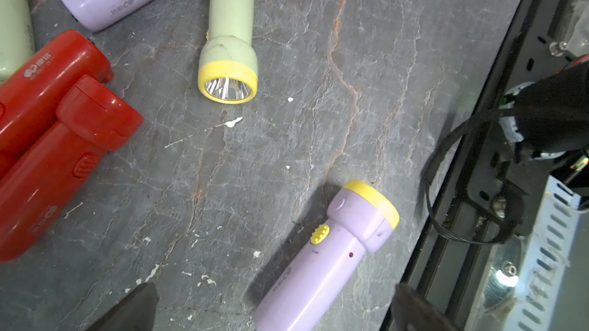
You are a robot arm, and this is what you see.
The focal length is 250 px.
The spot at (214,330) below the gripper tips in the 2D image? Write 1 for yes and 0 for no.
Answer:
1.
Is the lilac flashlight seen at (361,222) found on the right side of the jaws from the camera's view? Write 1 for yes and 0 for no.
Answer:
1
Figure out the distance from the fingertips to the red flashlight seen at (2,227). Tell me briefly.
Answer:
174 millimeters.
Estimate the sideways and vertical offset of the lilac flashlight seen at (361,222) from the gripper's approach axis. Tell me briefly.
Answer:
It's 60 millimeters to the right and 28 millimeters down.
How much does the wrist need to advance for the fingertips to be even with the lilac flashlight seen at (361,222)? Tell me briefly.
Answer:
Approximately 68 millimeters.
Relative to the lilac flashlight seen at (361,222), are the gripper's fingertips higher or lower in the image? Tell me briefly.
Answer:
In the image, the gripper's fingertips appear lower than the lilac flashlight seen at (361,222).
